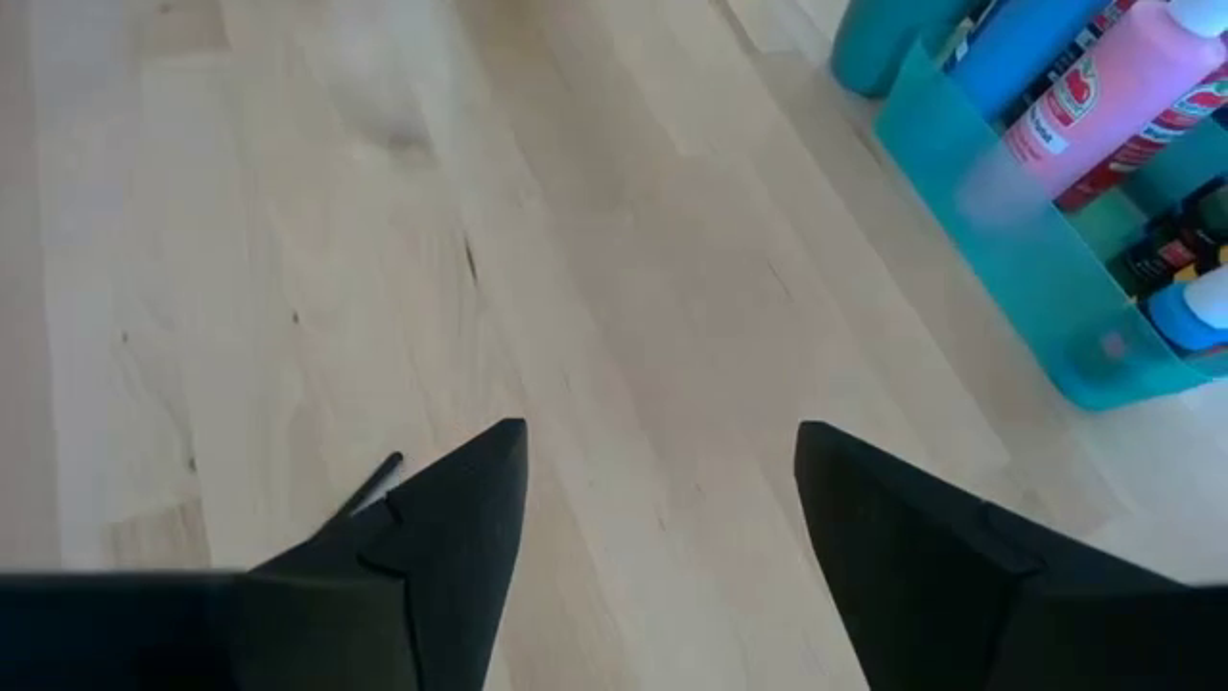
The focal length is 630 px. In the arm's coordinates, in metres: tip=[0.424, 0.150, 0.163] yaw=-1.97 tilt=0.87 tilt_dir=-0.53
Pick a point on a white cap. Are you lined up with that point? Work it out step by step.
White cap: at (1209, 288)
Where the gripper would land if it went straight down: (571, 584)
Error right in the image ≈ 0.288 m
Error up in the image ≈ 0.126 m
Image right, in the arm's axes = (cos(yaw), sin(yaw)) = (cos(-1.97), sin(-1.97)) = (-0.389, -0.921)
Image up, in the arm's axes = (-sin(yaw), cos(yaw)) = (0.921, -0.389)
Move = error right × image right + error up × image up = 0.288 × (-0.389, -0.921) + 0.126 × (0.921, -0.389) = (0.004, -0.314) m
New position = tip + move = (0.424, 0.150) + (0.004, -0.314) = (0.428, -0.164) m
Distance to move = √(0.004² + (-0.314)²) = 0.314 m
Lined up (within 0.02 m)? 0.314 ≥ 0.02, so no
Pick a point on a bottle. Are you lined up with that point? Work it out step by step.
Bottle: at (1161, 48)
Where the gripper would land if it went straight down: (571, 584)
Error right in the image ≈ 0.262 m
Error up in the image ≈ 0.229 m
Image right, in the arm's axes = (cos(yaw), sin(yaw)) = (cos(-1.97), sin(-1.97)) = (-0.389, -0.921)
Image up, in the arm's axes = (-sin(yaw), cos(yaw)) = (0.921, -0.389)
Move = error right × image right + error up × image up = 0.262 × (-0.389, -0.921) + 0.229 × (0.921, -0.389) = (0.109, -0.330) m
New position = tip + move = (0.424, 0.150) + (0.109, -0.330) = (0.533, -0.180) m
Distance to move = √(0.109² + (-0.330)²) = 0.348 m
Lined up (within 0.02 m)? 0.348 ≥ 0.02, so no
